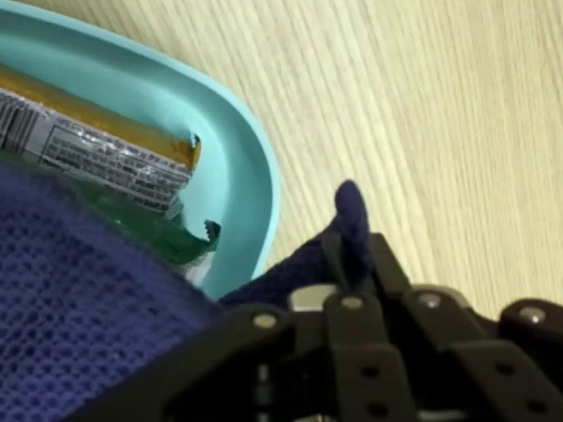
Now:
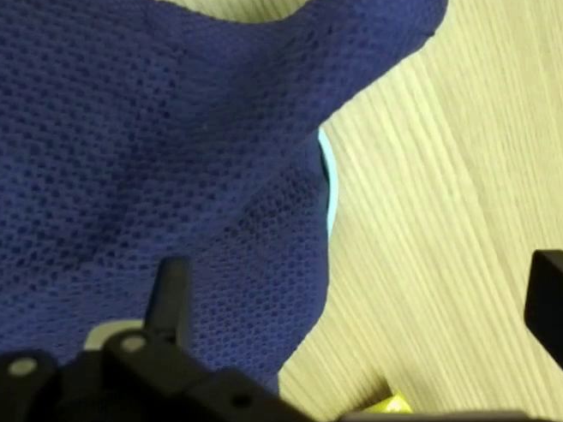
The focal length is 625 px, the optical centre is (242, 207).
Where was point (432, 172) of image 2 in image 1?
[382, 198]
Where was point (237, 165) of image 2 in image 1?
moved
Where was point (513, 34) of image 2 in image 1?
[477, 63]
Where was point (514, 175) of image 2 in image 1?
[466, 209]
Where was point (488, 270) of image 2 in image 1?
hidden
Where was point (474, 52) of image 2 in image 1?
[435, 78]
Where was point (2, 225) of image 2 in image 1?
moved
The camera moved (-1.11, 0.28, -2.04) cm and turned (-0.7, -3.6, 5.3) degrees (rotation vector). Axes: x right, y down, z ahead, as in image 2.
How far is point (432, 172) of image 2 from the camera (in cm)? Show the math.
In image 1: (382, 198)
Lens distortion: small
Corrected for the turn = (382, 198) rotated by (0.7, 3.6, -5.3) degrees = (422, 175)
Disparity in x = 422 - 432 = -10 px
Pixels from centre = 422 - 242 = 180 px
Depth = (focal length * move right - pixels from centre * move ahead) / disparity = (625 * (-1.11) - 180 * (-2.04)) / (-10) = (-693.75 - (-367.2)) / (-10) = -326.55 / (-10) = 32.7 cm
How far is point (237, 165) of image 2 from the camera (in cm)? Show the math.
In image 1: it moved, so can't triangulate
Depth by eye ~ 23.2 cm
